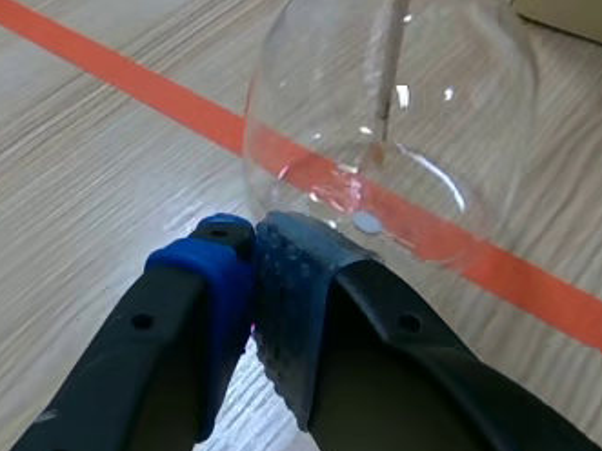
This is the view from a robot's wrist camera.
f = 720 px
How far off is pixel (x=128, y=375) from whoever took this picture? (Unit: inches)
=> 3.2
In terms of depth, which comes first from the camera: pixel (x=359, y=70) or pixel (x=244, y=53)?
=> pixel (x=359, y=70)
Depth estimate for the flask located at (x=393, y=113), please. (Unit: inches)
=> 8.4
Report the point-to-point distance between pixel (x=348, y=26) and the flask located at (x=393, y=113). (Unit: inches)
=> 1.1
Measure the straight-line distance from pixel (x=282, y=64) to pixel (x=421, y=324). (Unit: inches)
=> 5.4
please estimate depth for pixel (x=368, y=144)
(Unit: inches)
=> 8.6
